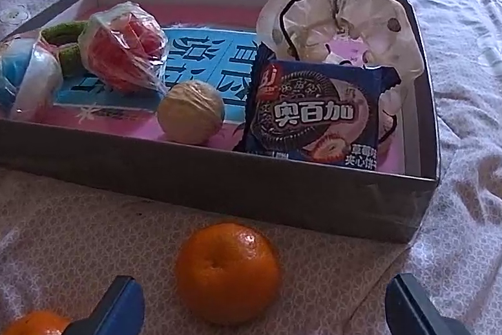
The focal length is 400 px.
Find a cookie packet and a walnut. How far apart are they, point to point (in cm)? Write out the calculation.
Cookie packet: at (314, 115), depth ≈ 16.6 cm
Walnut: at (191, 112), depth ≈ 18.2 cm
Offset across the image ≈ 5.5 cm
Depth offset = 18.2 - 16.6 = 1.6 cm
Distance = √(offset across the image² + depth offset²) = √(5.5² + 1.6²) = 5.7 cm
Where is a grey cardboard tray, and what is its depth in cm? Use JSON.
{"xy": [207, 180], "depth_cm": 16.4}
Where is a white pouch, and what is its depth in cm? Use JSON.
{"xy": [336, 8], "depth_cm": 20.0}
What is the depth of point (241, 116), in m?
0.22
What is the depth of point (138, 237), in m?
0.16
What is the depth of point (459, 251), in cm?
16.0
